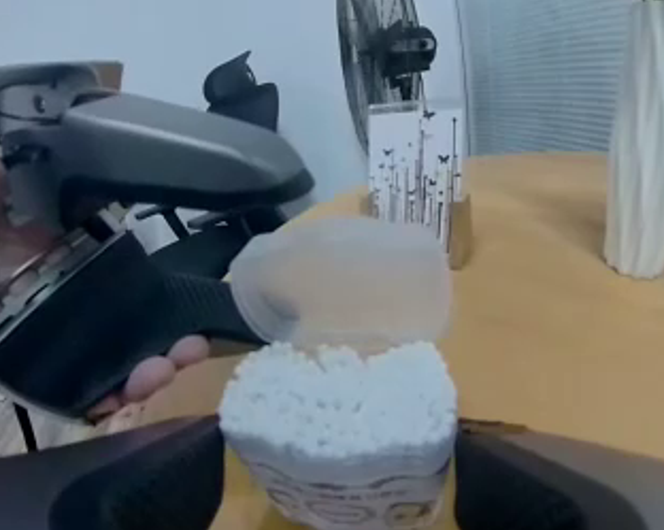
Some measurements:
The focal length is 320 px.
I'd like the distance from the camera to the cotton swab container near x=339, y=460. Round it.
8 centimeters.

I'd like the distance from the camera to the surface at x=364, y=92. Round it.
117 centimeters.

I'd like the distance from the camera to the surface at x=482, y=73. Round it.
118 centimeters.

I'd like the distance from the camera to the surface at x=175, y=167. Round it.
8 centimeters.

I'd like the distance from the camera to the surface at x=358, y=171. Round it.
159 centimeters.

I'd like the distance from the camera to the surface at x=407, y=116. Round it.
27 centimeters.

